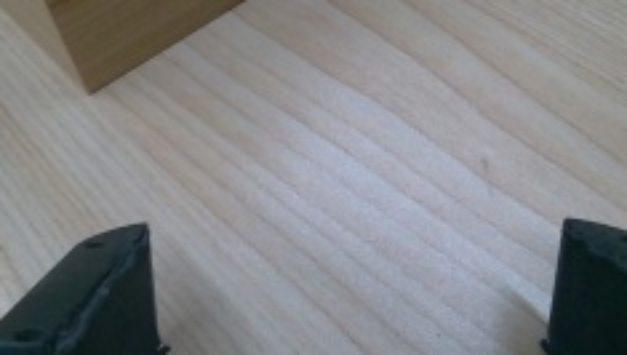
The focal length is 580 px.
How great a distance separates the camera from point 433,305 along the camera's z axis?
10.5 cm

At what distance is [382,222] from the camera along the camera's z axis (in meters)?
0.115

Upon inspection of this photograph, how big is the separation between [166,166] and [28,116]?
0.036 m

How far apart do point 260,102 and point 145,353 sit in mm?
67

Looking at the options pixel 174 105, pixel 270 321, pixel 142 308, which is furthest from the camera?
pixel 174 105

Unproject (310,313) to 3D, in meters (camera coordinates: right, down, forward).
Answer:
(0.000, 0.025, 0.104)

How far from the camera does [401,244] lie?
0.112 metres

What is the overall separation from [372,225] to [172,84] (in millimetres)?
57

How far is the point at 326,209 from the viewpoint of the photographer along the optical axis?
117mm

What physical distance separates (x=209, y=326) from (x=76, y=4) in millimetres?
69

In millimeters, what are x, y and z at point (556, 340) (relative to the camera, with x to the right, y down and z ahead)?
(42, 28, 98)

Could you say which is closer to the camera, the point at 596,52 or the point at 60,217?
the point at 60,217

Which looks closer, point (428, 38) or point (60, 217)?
point (60, 217)

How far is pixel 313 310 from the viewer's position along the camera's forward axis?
10.5 cm

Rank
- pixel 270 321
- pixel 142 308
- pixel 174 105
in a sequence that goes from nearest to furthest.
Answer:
pixel 142 308 < pixel 270 321 < pixel 174 105

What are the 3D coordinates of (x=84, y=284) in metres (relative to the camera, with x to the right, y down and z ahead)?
(-0.028, 0.013, 0.069)

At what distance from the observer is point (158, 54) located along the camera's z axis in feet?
0.459

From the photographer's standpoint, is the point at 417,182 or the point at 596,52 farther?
the point at 596,52

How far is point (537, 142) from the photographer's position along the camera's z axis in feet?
0.415

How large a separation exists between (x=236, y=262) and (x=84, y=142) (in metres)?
0.045

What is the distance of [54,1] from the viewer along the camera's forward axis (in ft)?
0.367

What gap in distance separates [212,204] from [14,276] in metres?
0.040

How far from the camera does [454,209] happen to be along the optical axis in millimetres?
117
